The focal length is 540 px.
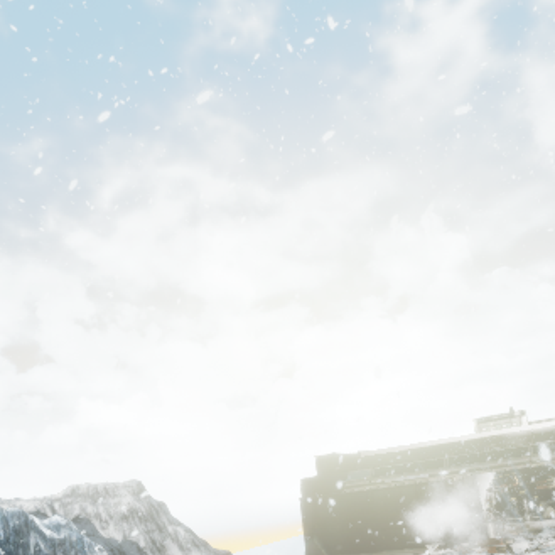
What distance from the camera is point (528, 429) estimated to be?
2288cm

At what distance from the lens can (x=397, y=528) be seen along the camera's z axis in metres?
21.8

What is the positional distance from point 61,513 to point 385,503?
45.3 feet

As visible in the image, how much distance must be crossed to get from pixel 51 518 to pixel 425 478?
15.4 m

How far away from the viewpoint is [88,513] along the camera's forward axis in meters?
22.3

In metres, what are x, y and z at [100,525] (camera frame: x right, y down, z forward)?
(-7.27, 10.50, 21.83)

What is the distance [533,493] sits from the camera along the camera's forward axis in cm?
2507

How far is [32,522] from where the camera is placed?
62.7ft

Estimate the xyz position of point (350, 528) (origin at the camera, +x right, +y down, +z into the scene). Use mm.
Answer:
(3348, 11645, 23010)

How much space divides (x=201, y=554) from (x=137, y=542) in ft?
9.09

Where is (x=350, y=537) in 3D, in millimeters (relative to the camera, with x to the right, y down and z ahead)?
(3337, 11996, 22896)

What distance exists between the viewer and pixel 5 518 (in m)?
18.9

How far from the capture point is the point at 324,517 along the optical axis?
939 inches

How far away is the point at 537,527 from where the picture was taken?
24.1 metres

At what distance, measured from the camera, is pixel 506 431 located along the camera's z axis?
23.4 meters
